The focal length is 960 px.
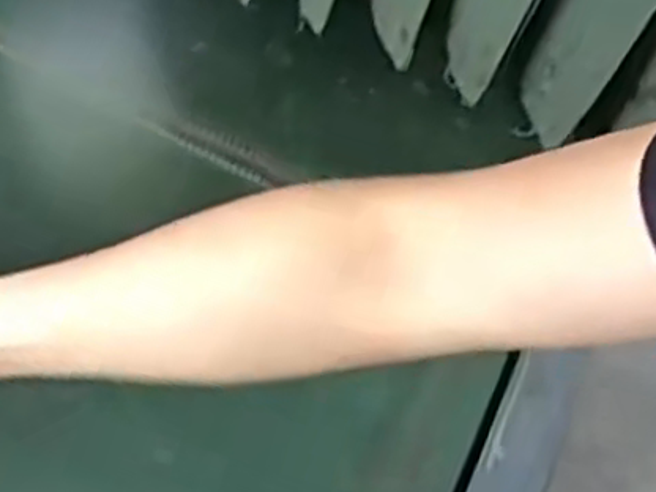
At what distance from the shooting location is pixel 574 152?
0.37 metres

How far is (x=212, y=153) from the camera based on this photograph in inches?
26.96

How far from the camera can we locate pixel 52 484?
54.6 cm

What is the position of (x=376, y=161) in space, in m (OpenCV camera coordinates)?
(0.035, -0.065, 0.744)

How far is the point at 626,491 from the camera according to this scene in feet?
4.34

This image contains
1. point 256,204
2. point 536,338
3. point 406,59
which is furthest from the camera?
point 406,59

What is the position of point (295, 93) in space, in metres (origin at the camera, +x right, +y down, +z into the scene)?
(-0.025, -0.114, 0.719)

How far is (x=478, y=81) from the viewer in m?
0.68

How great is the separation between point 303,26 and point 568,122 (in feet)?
0.66

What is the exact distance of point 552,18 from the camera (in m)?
0.65

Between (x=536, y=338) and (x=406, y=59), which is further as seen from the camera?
(x=406, y=59)

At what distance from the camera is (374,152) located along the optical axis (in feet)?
2.43

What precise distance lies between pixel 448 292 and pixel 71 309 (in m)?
0.18

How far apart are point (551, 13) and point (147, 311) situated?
0.35 m

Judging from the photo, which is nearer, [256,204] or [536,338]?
[536,338]

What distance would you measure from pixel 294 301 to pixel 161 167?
0.29 m

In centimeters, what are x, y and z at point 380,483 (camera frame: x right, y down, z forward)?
(2.8, 13.4, 56.0)

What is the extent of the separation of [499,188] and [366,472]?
9.24 inches

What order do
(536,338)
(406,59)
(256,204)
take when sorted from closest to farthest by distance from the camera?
(536,338), (256,204), (406,59)

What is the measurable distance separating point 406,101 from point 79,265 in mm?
332

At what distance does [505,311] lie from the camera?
15.09 inches

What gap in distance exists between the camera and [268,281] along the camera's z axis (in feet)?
1.41
